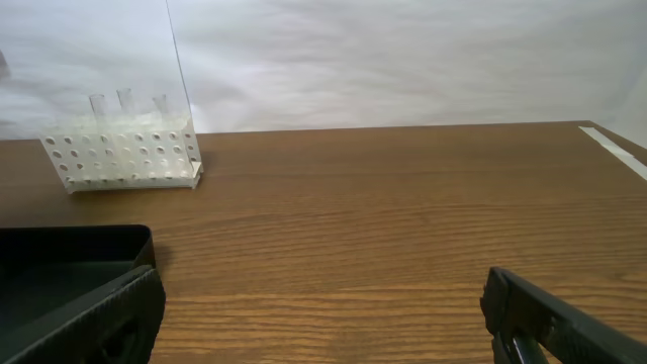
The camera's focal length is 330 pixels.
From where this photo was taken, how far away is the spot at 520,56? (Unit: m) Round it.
0.58 metres or so.
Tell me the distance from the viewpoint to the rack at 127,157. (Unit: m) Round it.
The camera is 0.44 metres from the rack at 127,157.
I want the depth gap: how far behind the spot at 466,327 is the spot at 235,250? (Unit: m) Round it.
The spot at 235,250 is 0.08 metres farther back.
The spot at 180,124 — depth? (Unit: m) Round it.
Its depth is about 0.43 metres.
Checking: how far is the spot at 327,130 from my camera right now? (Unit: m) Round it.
It's 0.62 metres away.
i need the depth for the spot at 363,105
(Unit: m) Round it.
About 0.61 metres.
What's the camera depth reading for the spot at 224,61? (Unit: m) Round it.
Approximately 0.56 metres.
